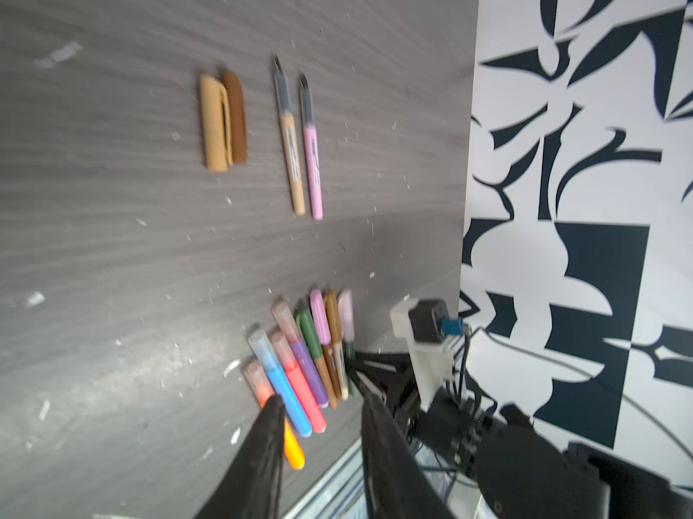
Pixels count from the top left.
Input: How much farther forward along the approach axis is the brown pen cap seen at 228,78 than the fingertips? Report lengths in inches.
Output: about 6.7 in
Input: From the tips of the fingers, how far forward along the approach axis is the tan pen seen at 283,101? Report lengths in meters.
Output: about 0.212 m
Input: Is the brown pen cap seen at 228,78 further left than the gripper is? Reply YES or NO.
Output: YES
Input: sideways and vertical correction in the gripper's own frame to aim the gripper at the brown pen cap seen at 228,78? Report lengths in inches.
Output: left: 2.5 in, up: 3.8 in
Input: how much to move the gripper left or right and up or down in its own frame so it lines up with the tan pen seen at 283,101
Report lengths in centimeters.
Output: left: 2.9 cm, up: 8.1 cm
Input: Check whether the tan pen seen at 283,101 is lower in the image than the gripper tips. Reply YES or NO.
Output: NO
